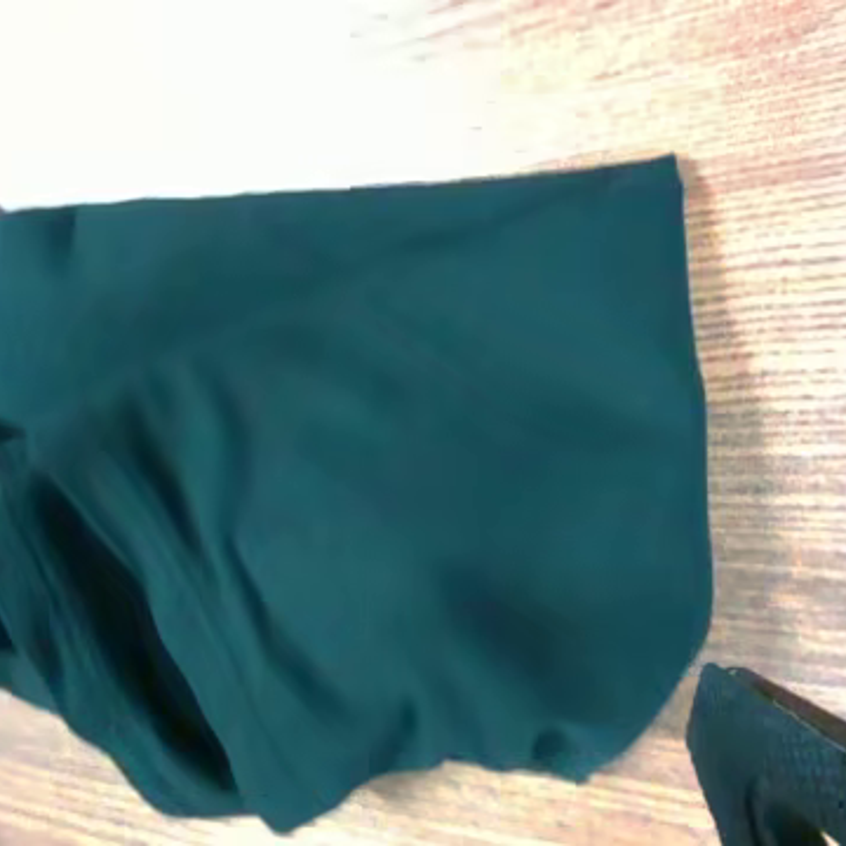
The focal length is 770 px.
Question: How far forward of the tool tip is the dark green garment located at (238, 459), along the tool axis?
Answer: Roughly 0.129m ahead of the tips.

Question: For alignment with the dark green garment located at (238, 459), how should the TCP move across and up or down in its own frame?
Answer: Go 0.032m left and 0.033m down.

